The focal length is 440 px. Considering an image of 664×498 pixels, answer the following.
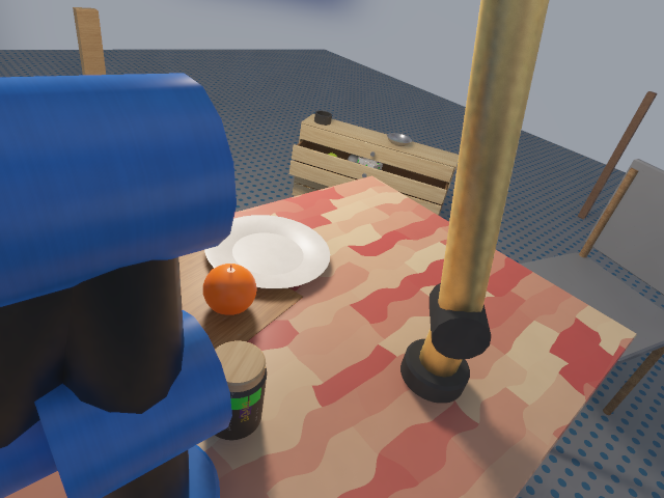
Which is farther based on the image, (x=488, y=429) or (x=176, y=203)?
(x=488, y=429)

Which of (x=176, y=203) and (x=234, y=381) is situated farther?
(x=234, y=381)

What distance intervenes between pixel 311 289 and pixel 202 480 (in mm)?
370

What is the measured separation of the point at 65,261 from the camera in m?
0.197

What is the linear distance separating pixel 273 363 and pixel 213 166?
444 millimetres

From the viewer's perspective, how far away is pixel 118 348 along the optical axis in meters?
0.253

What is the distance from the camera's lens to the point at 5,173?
0.560ft

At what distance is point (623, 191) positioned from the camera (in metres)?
1.497

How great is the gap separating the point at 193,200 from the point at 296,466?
0.393 metres

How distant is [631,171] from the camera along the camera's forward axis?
4.799 feet

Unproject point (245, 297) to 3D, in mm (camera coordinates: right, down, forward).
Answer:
(-127, 71, 644)

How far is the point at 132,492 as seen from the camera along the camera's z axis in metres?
0.335

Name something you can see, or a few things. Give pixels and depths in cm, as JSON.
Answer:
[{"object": "jar", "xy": [243, 387], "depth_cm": 46.2}, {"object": "plate", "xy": [273, 251], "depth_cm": 82.2}]

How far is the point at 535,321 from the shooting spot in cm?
79.2

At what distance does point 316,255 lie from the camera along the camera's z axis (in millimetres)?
821

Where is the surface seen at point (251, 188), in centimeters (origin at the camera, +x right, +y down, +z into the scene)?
(-47.9, -36.2, 262.1)

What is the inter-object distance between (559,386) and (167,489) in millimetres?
574

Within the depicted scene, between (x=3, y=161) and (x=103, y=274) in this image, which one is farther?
(x=103, y=274)
